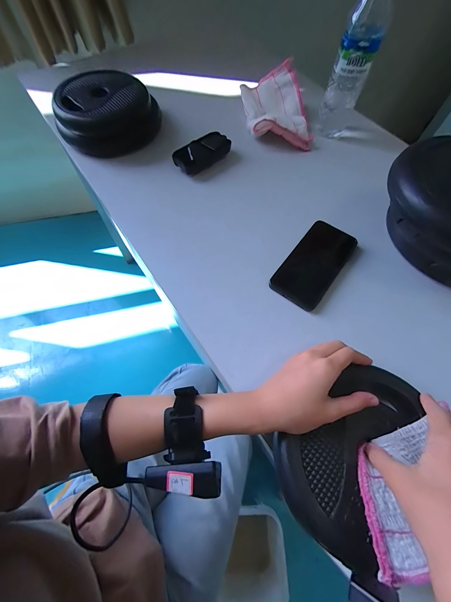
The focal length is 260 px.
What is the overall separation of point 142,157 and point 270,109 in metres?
0.289

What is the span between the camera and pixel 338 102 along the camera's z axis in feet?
1.629

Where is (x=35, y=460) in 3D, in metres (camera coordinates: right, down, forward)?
(-0.157, 0.131, 0.211)

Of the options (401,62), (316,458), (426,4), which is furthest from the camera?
(401,62)

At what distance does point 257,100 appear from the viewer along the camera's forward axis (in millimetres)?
560

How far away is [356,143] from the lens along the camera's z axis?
54.9cm

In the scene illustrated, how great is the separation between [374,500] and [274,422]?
108mm

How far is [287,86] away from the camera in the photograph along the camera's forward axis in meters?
0.535

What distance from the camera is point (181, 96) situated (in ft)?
1.977

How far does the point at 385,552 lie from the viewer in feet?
0.688

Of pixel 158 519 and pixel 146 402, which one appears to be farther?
pixel 158 519

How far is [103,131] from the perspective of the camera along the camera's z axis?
0.454m

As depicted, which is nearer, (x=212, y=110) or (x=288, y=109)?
(x=288, y=109)

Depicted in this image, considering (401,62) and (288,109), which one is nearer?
(288,109)

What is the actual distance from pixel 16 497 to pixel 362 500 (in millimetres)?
293

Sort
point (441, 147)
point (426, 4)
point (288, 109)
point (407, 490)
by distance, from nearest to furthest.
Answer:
point (407, 490)
point (441, 147)
point (288, 109)
point (426, 4)

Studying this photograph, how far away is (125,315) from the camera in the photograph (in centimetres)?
119.1

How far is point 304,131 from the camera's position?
52.4cm

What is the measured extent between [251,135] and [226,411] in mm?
535

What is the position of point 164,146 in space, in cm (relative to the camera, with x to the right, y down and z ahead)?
(-11.9, -30.0, 49.9)

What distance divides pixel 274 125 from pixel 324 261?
291mm

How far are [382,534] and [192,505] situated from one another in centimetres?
33.4

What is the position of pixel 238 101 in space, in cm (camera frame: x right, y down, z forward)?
(3.0, -45.8, 59.1)
